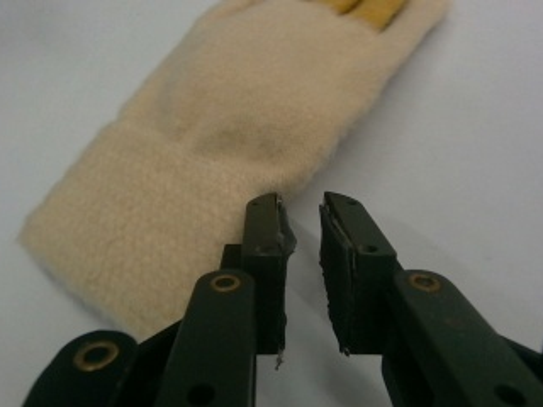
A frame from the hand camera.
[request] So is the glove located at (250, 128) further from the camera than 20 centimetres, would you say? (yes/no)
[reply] No.
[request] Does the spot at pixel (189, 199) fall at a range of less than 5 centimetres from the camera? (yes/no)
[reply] No.
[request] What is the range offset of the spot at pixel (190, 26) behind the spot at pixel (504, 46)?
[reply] Depth difference is 2.6 centimetres.
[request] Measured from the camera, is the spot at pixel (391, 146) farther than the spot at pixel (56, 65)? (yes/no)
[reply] No.
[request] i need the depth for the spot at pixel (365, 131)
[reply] Maybe 14.1 centimetres.
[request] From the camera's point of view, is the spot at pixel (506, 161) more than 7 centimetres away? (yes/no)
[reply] Yes.
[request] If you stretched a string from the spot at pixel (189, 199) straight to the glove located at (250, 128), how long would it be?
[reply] Close to 3.2 centimetres.
